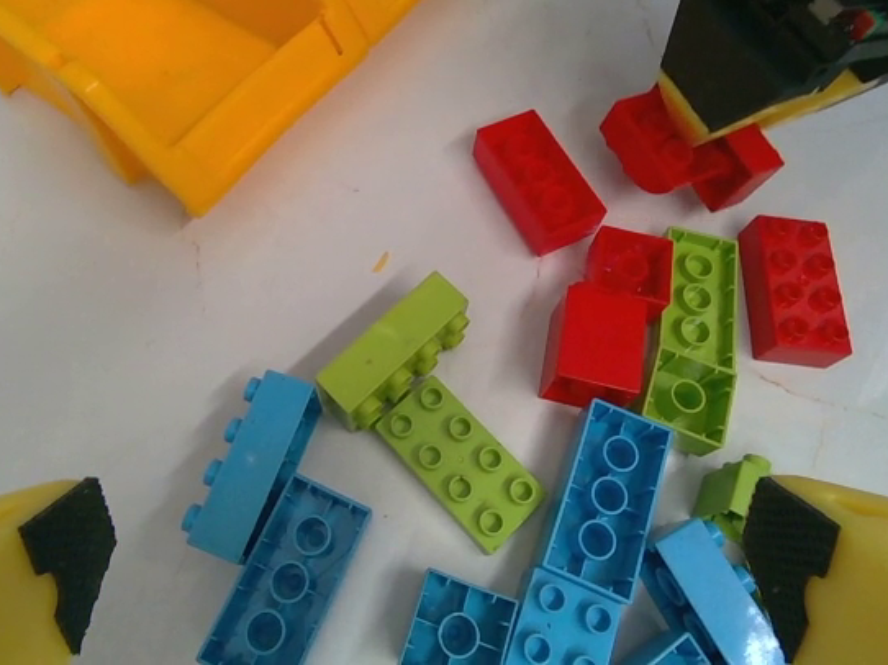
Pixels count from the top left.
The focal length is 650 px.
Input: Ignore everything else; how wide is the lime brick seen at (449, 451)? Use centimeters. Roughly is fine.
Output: I'd estimate 3 centimeters.
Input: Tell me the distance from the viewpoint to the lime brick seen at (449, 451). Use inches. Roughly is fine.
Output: 10 inches from the camera.
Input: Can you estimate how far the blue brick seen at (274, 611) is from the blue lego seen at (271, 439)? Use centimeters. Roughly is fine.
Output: ~5 centimeters
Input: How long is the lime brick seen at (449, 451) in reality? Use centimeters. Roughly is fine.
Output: Around 6 centimeters, longest side.
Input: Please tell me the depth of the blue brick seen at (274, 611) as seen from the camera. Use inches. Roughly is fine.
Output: 8 inches, roughly.
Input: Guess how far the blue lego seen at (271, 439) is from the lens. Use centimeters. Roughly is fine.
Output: It's 22 centimeters away.
